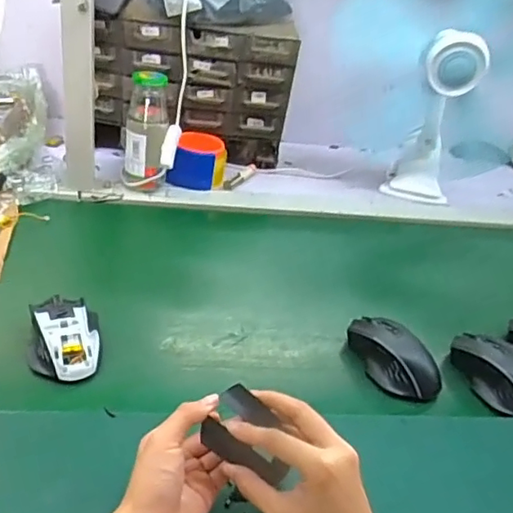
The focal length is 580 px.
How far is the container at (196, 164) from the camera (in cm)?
92.2
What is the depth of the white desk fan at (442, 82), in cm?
95.6
